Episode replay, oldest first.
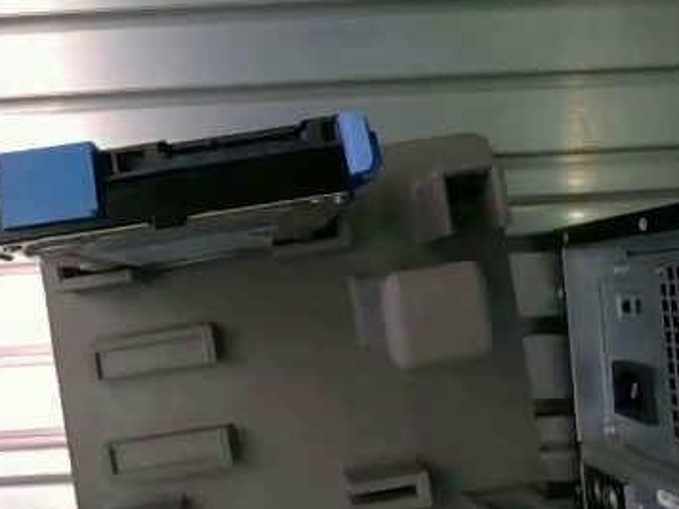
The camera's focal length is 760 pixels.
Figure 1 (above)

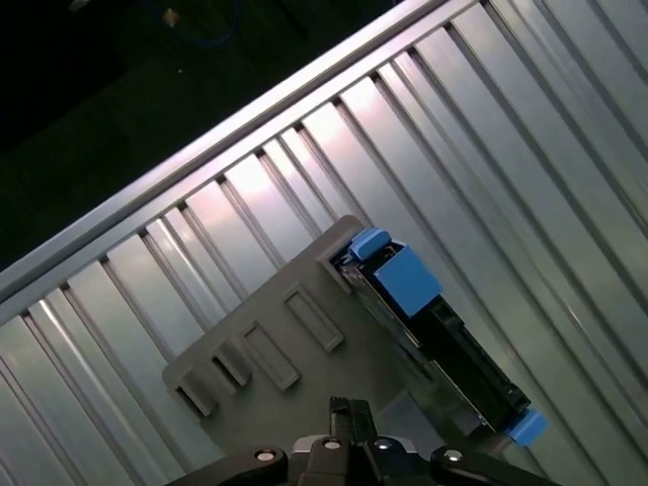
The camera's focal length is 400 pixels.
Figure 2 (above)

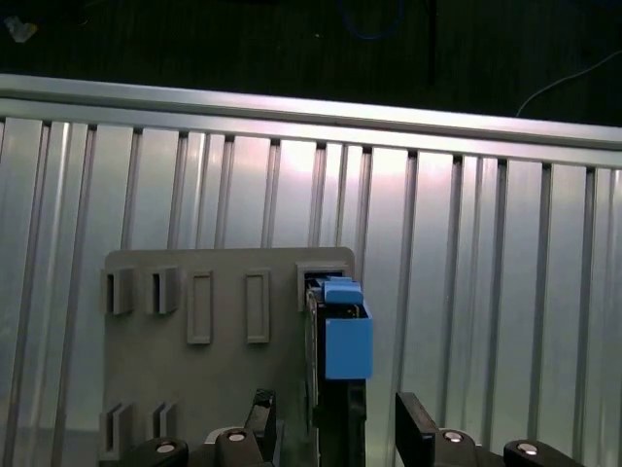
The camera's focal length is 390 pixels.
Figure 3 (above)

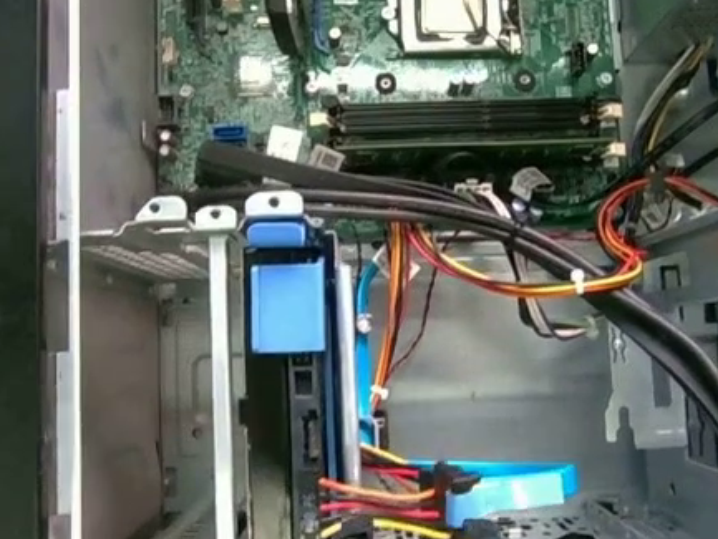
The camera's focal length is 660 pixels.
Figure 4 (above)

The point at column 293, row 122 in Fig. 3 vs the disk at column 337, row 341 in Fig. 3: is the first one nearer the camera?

No

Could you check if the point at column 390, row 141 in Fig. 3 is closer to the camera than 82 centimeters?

Yes

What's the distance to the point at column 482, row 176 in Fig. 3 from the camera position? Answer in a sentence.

The point at column 482, row 176 in Fig. 3 is at a depth of 33.3 centimeters.

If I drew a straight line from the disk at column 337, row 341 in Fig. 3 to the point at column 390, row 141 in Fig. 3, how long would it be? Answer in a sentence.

The real-world distance between the disk at column 337, row 341 in Fig. 3 and the point at column 390, row 141 in Fig. 3 is approximately 21.6 centimeters.

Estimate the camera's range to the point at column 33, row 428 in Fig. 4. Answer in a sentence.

The estimated depth of the point at column 33, row 428 in Fig. 4 from the camera is 17.7 centimeters.

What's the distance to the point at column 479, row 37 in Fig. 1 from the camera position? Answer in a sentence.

The z-distance from the camera to the point at column 479, row 37 in Fig. 1 is 37.4 centimeters.

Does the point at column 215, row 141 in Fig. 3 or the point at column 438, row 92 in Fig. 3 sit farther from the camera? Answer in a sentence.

Of the point at column 215, row 141 in Fig. 3 and the point at column 438, row 92 in Fig. 3, the one sitting further away is the point at column 438, row 92 in Fig. 3.

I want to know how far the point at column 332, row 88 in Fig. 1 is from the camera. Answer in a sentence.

The point at column 332, row 88 in Fig. 1 is at a depth of 36.5 centimeters.

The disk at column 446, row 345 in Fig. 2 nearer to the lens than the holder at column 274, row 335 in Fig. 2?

Yes

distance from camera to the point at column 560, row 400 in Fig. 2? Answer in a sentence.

The z-distance from the camera to the point at column 560, row 400 in Fig. 2 is 33.9 centimeters.

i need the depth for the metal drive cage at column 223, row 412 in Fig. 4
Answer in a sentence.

The depth of the metal drive cage at column 223, row 412 in Fig. 4 is 19.6 centimeters.

